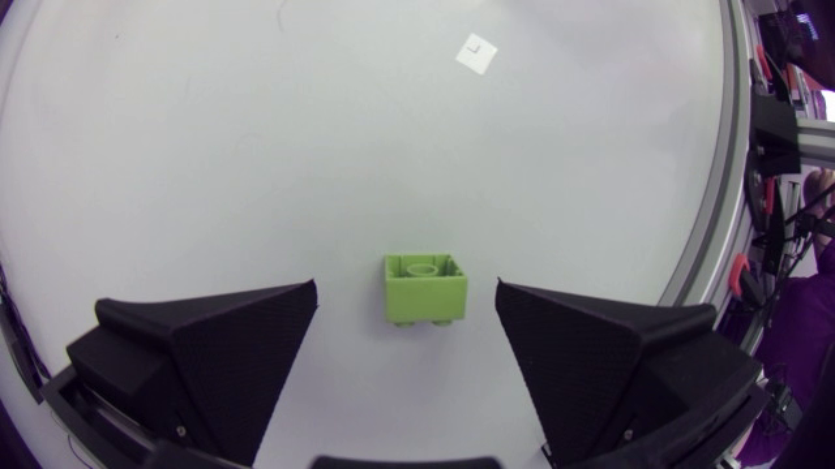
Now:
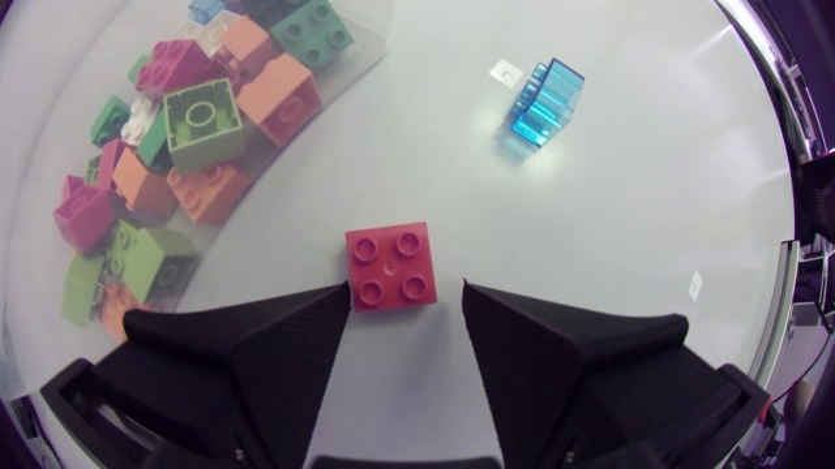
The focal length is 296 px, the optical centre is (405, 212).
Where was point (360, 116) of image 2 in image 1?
out of view
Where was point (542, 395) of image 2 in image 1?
on the gripper
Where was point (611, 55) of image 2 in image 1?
out of view
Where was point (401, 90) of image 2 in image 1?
out of view
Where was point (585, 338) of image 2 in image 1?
on the gripper
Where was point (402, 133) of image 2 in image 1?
out of view
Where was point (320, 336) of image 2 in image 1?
on the gripper
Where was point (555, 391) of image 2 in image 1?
on the gripper
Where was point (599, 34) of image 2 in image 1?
out of view
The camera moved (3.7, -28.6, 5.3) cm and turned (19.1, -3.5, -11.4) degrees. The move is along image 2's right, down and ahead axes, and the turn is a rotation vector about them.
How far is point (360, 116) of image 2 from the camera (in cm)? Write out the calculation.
Match in image 1: out of view, so can't triangulate
Depth ≈ 14.0 cm
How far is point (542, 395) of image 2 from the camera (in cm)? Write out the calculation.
Match in image 1: it moves with the camera, so can't triangulate
Depth ≈ 4.9 cm
